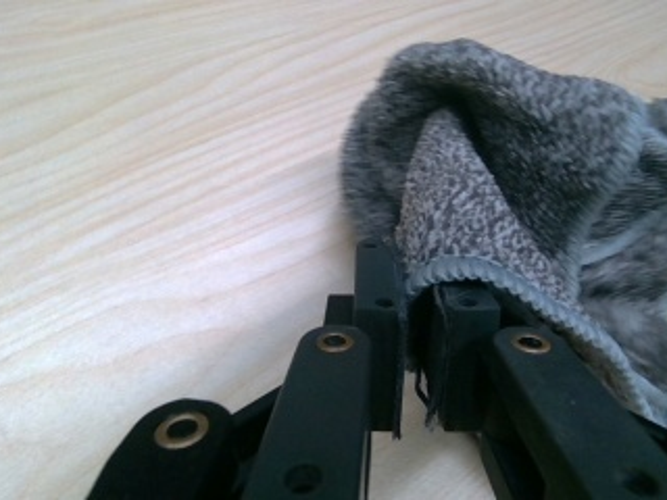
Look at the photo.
Could you tell me how far apart the surface at (x=645, y=242) and the surface at (x=442, y=63) really are? In metres, please.
0.111
Could you tell me how far apart the surface at (x=580, y=126) and the surface at (x=351, y=234) really are? In metres, please.
0.096
Could you tell me how far apart the surface at (x=330, y=96) and the surface at (x=169, y=144) really are? In metres, please.
0.080
Tell me how far into the scene the surface at (x=442, y=63) sits, measured from the camera. In metres, please.
0.116
The surface at (x=169, y=144) — depth? In metres, please.
0.195
